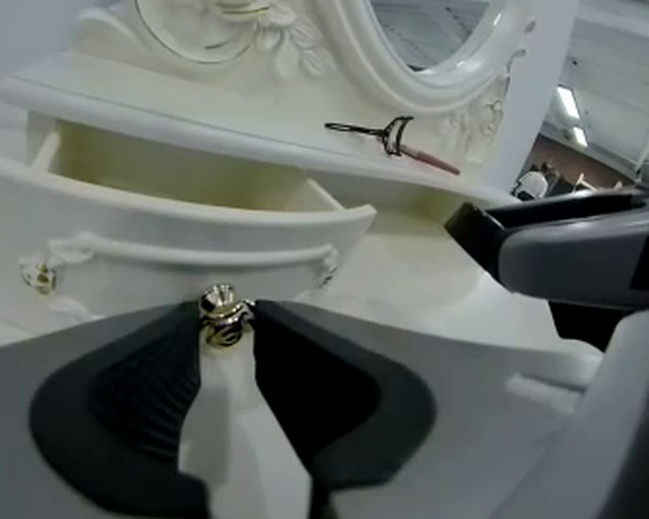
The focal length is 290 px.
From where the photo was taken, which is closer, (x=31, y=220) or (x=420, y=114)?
(x=31, y=220)

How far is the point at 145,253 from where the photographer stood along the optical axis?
8.9 centimetres

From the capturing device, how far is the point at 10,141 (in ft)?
0.45

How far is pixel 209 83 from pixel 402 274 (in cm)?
25.3

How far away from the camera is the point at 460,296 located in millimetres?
325

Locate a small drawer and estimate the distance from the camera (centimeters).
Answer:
[178,226], 9.1 centimeters

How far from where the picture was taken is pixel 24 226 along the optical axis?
6.6 cm

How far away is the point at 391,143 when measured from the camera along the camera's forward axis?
25.2 cm

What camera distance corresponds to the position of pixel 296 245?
0.13 meters

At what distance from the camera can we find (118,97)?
0.09m

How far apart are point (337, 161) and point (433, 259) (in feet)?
0.79

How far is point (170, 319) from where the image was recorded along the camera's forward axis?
8.6 centimetres

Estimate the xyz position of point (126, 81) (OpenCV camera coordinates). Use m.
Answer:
(-0.108, -0.096, 0.116)

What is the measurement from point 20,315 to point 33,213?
0.06m

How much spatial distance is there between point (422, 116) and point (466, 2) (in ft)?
12.07

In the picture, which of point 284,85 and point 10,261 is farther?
point 284,85

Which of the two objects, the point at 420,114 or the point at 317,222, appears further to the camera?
the point at 420,114

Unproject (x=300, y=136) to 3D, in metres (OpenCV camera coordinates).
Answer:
(-0.012, -0.075, 0.171)
